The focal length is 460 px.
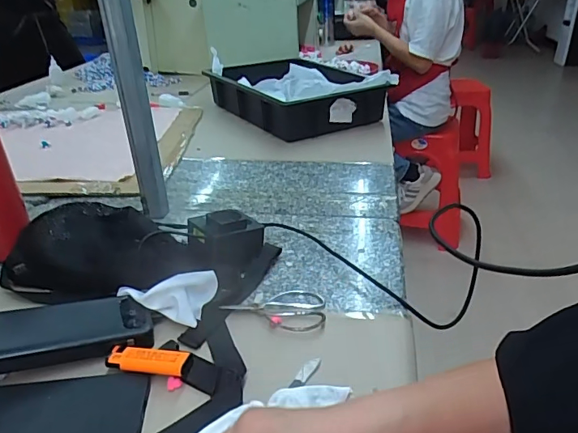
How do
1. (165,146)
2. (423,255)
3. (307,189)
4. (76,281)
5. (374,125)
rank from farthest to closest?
(423,255)
(374,125)
(165,146)
(307,189)
(76,281)

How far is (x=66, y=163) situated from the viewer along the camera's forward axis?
39.35 inches

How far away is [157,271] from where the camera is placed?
56.2cm

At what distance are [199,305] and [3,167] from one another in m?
0.331

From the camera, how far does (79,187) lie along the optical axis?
33.74 inches

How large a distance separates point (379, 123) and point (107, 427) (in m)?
0.951

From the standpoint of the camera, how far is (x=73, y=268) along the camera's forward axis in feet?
1.835

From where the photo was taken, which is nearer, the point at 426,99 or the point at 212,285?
the point at 212,285

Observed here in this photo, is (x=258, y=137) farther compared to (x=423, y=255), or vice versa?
(x=423, y=255)

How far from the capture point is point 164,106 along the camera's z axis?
1332 millimetres

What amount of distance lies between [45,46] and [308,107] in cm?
175.2

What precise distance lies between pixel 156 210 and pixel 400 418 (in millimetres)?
539

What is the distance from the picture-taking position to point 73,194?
33.17 inches

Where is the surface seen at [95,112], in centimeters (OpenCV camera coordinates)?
(-53.0, -28.6, 130.5)

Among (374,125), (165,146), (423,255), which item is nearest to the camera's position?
(165,146)

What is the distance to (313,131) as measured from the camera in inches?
41.83

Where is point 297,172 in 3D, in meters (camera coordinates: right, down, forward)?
(0.016, -0.084, 0.897)

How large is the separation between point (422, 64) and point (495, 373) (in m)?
1.602

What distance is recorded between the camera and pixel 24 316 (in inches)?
18.73

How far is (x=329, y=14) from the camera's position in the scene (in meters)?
2.351

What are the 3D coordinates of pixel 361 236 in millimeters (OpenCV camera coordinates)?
(104, 29, 661)

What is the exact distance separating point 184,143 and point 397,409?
0.883 m

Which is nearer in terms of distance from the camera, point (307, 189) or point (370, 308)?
point (370, 308)
